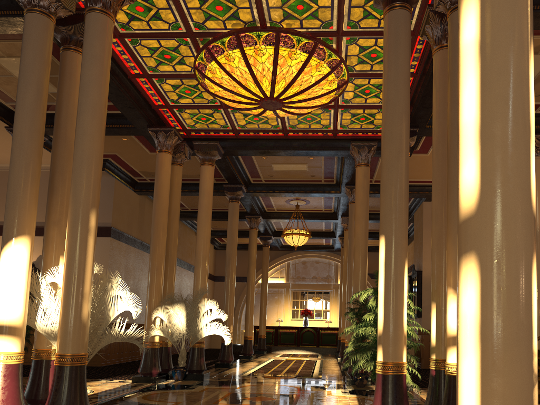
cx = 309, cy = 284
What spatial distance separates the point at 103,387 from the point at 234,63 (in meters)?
6.70

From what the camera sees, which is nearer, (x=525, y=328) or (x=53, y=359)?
(x=525, y=328)

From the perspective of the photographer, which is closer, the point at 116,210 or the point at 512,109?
the point at 512,109

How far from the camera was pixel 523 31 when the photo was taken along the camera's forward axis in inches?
84.4

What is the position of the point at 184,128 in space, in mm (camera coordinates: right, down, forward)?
(-3066, -3852, 11336)

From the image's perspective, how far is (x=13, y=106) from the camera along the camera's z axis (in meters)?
10.5

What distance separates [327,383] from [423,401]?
2.95 meters

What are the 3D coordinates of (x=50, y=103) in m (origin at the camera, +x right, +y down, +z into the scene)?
(-5.80, -4.05, 10.29)

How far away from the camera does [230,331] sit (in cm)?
1460

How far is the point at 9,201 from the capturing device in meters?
5.77

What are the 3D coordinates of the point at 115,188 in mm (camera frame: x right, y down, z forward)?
(-6108, -3048, 14609)

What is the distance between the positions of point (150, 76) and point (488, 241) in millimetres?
8882

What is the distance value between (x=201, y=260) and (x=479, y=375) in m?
9.93

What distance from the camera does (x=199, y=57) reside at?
27.0 ft

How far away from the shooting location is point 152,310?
10410mm

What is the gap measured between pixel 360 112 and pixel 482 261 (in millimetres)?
9147

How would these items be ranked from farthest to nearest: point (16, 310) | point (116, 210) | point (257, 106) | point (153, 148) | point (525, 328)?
point (116, 210) → point (153, 148) → point (257, 106) → point (16, 310) → point (525, 328)

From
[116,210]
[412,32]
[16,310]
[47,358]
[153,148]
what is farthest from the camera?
[116,210]

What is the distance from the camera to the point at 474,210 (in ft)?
6.94

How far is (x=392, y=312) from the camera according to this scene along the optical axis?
17.8ft

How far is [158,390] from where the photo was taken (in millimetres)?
9100

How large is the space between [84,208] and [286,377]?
297 inches
